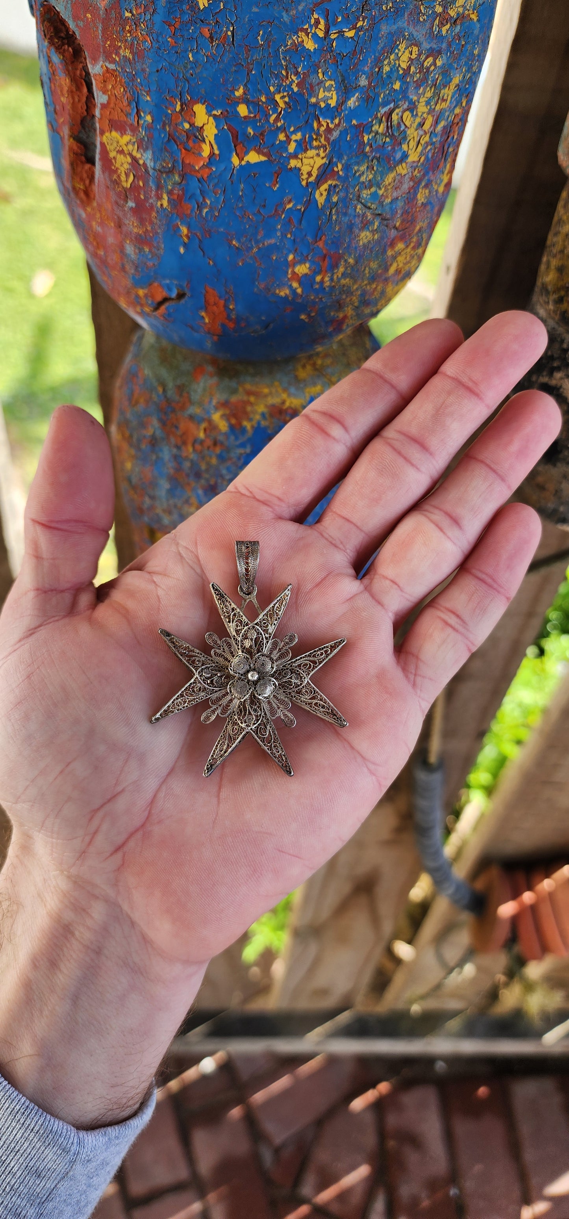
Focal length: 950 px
need distance the spot at [402, 500] to the coiled grey hose @ [434, 835] -> 9.9 inches
distance from the spot at [335, 143] to the spot at [369, 922]? -> 19.1 inches
Which of these is closer to the viewer: the coiled grey hose @ [434, 835] or the spot at [369, 922]? -> the coiled grey hose @ [434, 835]
Estimate the camera's range to the spot at [86, 613]. -> 13.0 inches
How far is the spot at [335, 143] from me, looking through this camera? -> 10.0 inches
For this image, determine the depth of the spot at [402, 500]. -> 13.0 inches
